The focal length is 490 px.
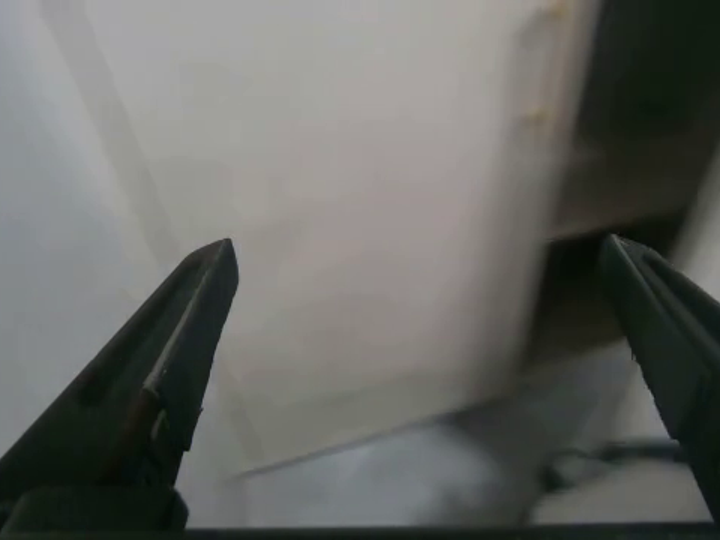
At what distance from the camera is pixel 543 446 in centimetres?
82.7

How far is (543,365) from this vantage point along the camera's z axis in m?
0.810

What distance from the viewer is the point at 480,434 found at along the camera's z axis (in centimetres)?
84.4

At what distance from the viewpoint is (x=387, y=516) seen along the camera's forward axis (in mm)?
755

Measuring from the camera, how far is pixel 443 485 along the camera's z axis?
0.784m

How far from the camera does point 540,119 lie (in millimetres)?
456

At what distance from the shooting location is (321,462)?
0.816 meters

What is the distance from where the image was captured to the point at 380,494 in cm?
77.6

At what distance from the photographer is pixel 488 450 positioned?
2.699 ft
